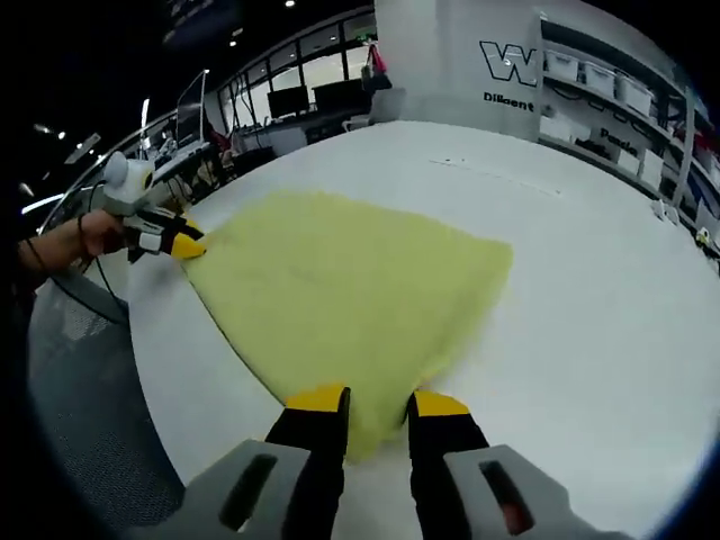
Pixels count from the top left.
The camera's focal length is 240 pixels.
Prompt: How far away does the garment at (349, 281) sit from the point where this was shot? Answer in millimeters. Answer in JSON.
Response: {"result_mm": 195}

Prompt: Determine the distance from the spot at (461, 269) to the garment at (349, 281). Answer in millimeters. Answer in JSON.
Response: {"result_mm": 96}

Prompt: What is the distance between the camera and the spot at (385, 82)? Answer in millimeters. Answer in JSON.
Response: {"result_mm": 1842}

